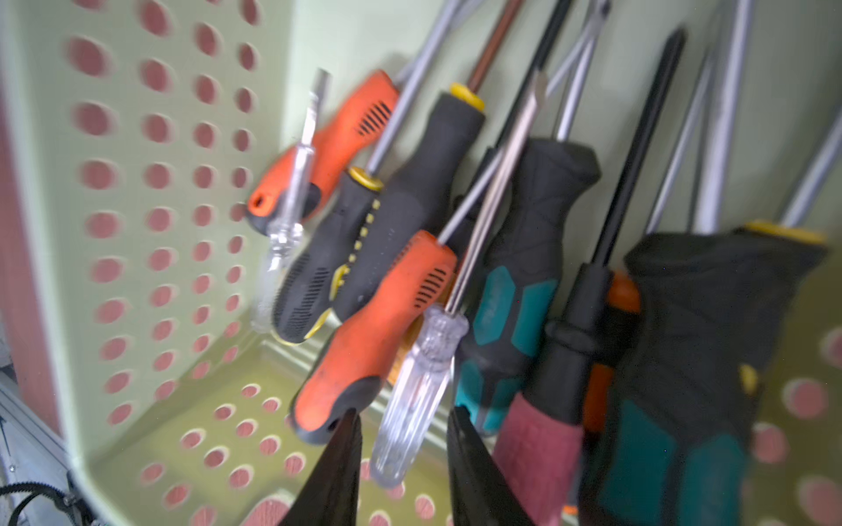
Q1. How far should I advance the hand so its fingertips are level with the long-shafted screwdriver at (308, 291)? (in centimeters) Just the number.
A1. 4.4

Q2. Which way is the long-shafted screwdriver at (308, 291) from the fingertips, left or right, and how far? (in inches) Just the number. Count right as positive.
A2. -1.7

